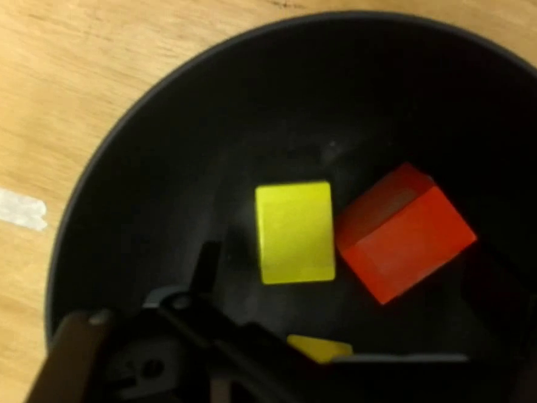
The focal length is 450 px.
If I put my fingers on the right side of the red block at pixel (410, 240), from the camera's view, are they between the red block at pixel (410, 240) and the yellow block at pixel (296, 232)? no
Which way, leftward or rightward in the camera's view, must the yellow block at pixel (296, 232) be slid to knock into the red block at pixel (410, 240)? rightward
